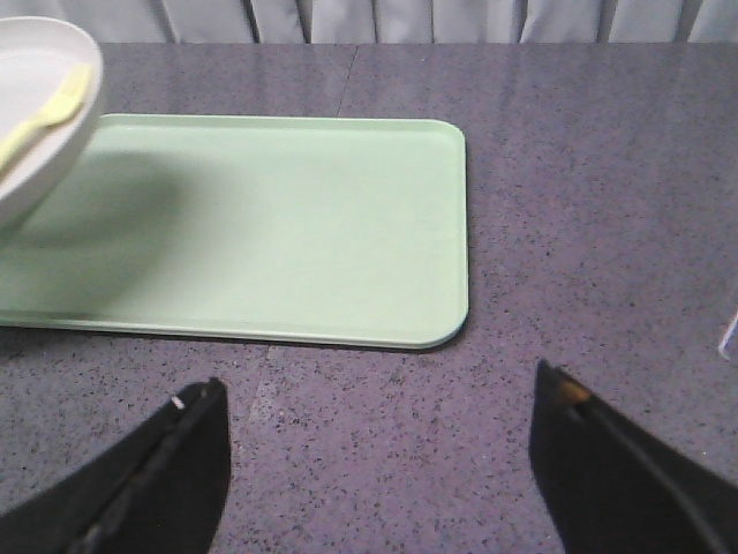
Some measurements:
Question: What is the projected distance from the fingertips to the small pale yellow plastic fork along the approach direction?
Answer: Something like 0.27 meters.

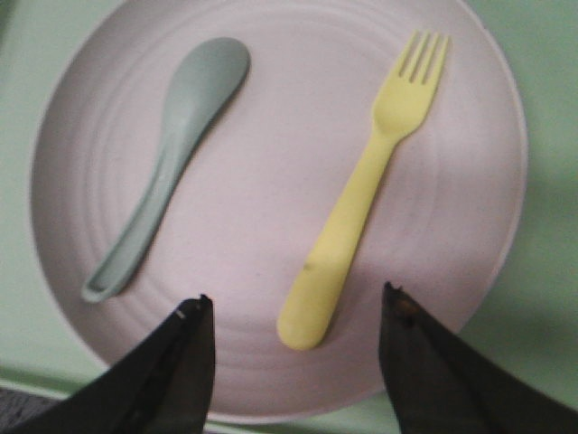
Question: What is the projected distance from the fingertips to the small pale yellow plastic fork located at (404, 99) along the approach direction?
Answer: Something like 0.12 meters.

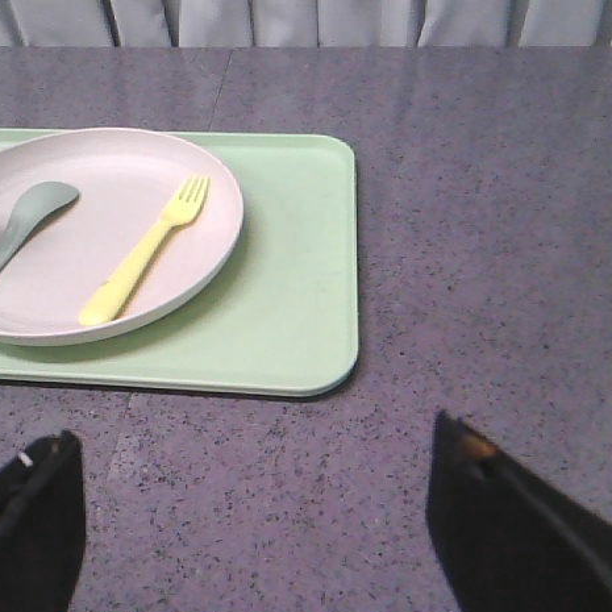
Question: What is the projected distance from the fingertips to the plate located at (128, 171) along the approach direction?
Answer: Something like 0.42 meters.

